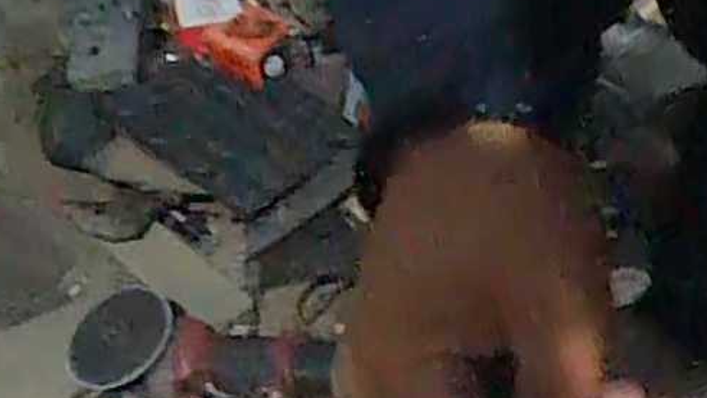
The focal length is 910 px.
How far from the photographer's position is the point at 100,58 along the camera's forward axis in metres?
1.024

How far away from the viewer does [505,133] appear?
251 mm

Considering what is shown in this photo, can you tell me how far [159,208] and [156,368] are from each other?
7.15 inches

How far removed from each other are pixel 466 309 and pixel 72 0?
87.6 cm

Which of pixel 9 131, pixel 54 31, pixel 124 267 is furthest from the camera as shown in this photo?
pixel 9 131

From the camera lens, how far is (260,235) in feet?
2.946

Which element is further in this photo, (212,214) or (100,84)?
(100,84)

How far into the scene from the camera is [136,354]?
2.532 ft

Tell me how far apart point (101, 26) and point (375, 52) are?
0.336m

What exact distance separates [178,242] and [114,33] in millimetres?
267

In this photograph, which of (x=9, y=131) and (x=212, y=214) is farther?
(x=9, y=131)

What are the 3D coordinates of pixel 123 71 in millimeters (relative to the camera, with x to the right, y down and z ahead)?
(-253, -141, 1021)

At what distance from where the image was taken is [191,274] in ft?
2.983

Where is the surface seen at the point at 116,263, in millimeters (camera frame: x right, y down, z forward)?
(-228, 62, 892)

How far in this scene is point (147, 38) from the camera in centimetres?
99.3

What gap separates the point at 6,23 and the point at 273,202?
1.294 ft

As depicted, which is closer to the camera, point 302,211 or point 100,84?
point 302,211

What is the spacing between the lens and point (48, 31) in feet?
3.398

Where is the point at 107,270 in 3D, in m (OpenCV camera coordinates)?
(-0.236, 0.069, 0.890)

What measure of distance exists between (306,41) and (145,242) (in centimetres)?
26.1

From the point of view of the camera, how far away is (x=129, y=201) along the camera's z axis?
0.882 meters

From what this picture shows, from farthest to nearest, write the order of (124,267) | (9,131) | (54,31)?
(9,131)
(54,31)
(124,267)

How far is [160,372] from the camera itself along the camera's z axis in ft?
2.511
